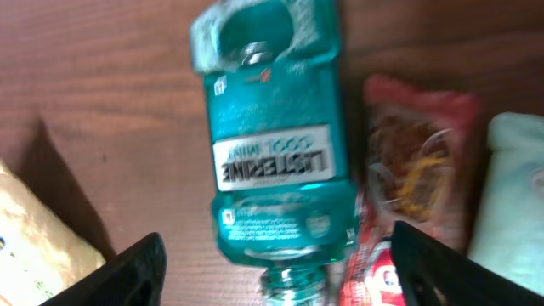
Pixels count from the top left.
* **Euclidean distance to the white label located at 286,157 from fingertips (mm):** 43
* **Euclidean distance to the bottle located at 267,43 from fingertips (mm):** 90
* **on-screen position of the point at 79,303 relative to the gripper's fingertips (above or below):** below
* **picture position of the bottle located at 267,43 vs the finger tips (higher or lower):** higher
